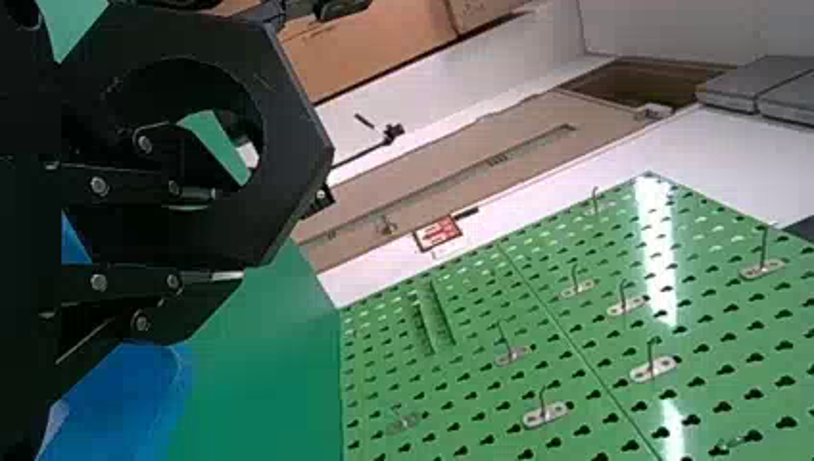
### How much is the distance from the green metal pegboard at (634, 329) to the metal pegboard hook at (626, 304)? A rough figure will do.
Approx. 7 cm.

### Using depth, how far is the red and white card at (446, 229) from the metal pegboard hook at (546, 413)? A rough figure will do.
Approx. 94 cm.

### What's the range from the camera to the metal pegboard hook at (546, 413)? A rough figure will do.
Approx. 71 cm.

